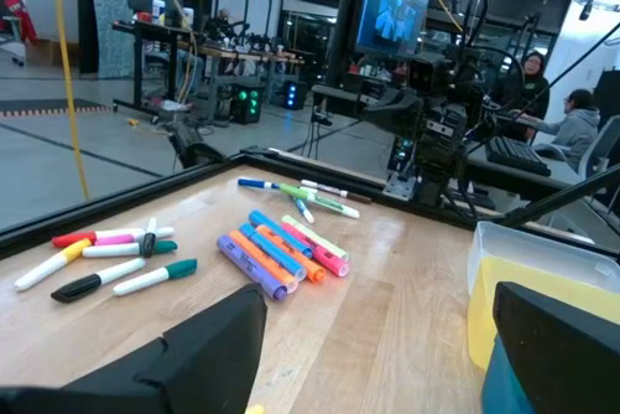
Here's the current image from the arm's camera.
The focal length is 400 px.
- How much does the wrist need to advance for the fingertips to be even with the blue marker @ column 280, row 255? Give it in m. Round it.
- 0.31 m more.
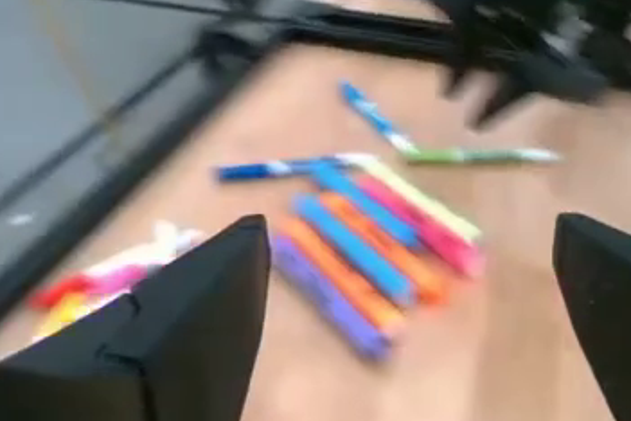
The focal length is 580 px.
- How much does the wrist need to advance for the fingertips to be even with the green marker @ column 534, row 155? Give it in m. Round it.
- 0.40 m more.
